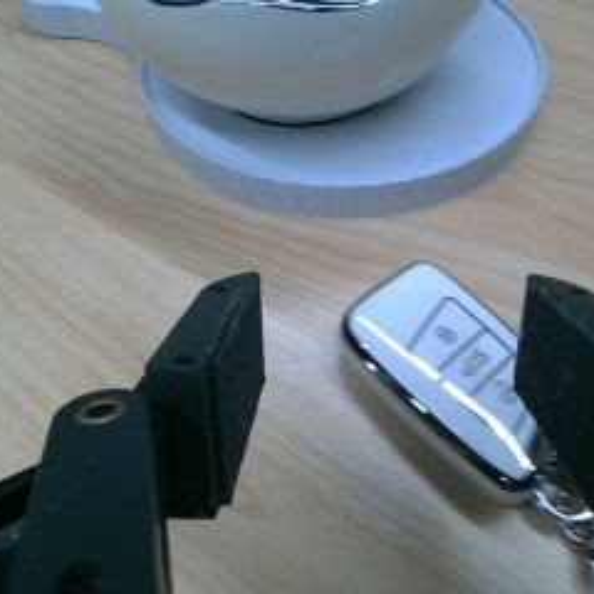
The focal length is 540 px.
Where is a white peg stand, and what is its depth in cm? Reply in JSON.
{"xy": [382, 162], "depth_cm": 18.7}
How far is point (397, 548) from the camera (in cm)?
13.0
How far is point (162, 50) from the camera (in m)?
0.15
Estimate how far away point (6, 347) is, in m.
0.16
